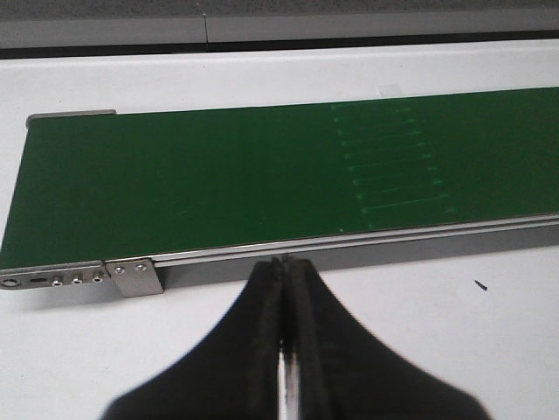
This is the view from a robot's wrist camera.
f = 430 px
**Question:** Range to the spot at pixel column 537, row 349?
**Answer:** 37.3 centimetres.

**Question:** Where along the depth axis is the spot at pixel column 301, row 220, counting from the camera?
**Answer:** 35.1 centimetres, roughly.

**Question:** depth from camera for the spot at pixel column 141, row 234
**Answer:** Approximately 33.5 centimetres.

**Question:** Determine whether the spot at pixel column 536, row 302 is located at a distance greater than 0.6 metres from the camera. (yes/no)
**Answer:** No.

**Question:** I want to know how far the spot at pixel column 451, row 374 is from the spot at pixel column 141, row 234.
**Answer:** ~27.8 centimetres

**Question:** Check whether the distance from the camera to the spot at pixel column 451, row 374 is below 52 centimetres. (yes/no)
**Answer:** Yes.

